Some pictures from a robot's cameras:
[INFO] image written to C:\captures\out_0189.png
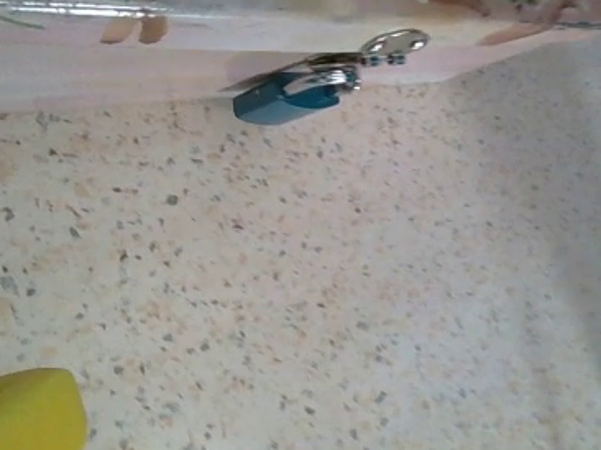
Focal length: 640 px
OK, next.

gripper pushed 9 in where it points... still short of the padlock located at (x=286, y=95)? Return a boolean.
false
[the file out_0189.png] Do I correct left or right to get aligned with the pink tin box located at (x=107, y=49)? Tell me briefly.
Left, as far as I can tell.
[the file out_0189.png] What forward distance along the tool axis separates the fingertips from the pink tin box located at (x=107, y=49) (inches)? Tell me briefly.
Something like 2.1 in.
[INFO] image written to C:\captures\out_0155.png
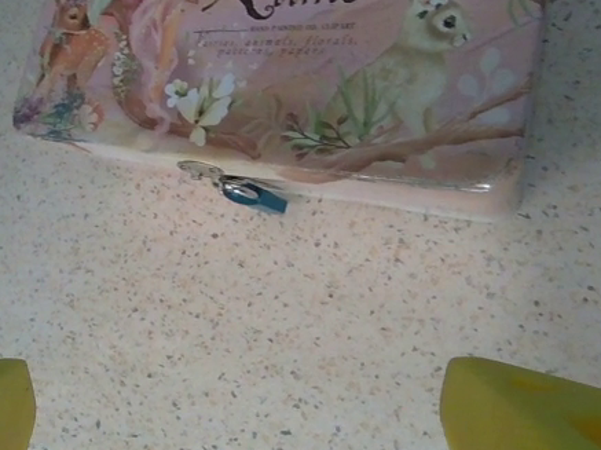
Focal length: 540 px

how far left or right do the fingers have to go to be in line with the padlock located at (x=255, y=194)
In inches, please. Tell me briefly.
Best guess: 0.4 in right.
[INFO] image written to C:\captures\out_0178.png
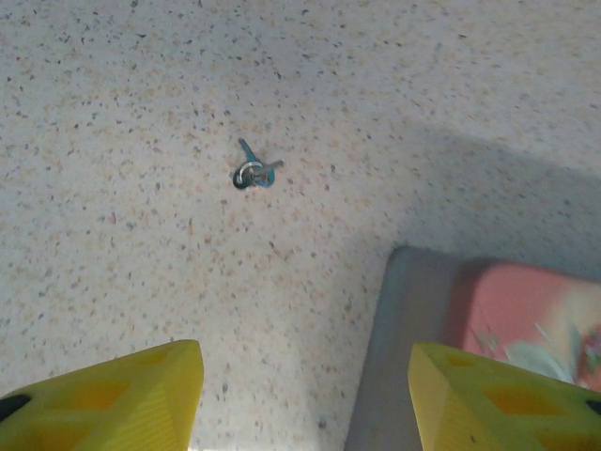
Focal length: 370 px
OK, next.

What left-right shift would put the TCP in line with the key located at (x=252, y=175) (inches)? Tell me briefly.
Roughly 1.2 in left.
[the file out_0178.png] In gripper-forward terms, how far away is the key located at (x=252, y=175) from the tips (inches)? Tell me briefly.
5.0 in ahead.
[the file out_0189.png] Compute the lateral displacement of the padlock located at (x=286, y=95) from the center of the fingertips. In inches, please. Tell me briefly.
Around 1.3 in left.
